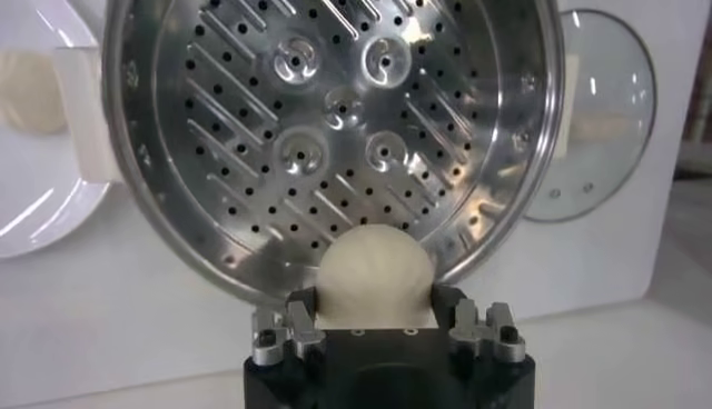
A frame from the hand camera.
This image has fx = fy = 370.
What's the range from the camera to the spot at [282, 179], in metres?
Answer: That's 0.310 metres.
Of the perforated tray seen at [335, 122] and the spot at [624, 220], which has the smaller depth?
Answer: The perforated tray seen at [335, 122] is closest.
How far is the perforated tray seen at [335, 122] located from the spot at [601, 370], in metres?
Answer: Roughly 0.476 metres in a straight line.
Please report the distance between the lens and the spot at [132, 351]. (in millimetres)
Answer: Approximately 464 millimetres.
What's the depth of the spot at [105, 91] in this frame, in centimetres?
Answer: 20.1 centimetres or so.
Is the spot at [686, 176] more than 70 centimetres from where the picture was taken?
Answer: yes
